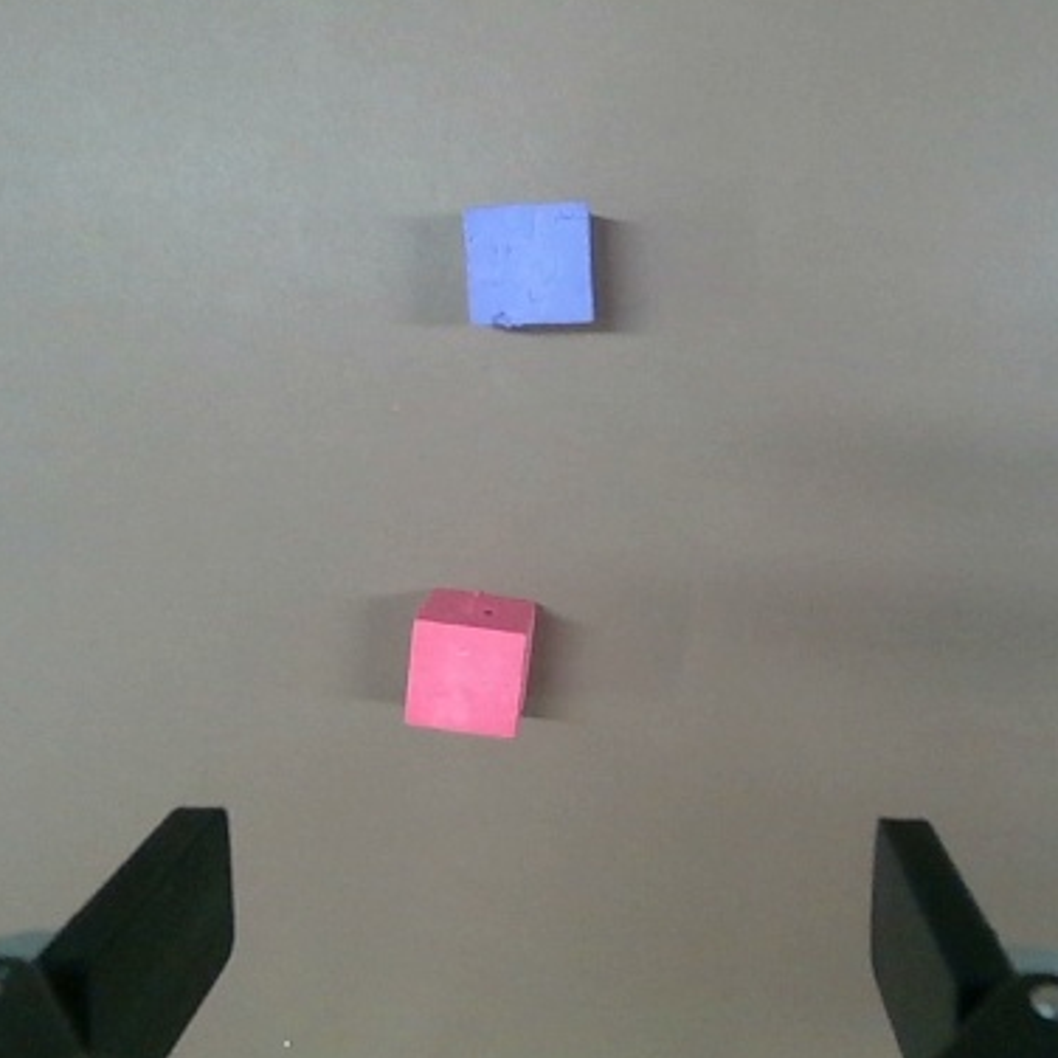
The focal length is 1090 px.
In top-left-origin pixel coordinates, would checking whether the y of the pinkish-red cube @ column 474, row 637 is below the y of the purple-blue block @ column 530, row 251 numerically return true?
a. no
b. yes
a
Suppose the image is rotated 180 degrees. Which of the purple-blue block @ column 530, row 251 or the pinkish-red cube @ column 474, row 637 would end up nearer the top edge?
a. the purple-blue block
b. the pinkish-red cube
b
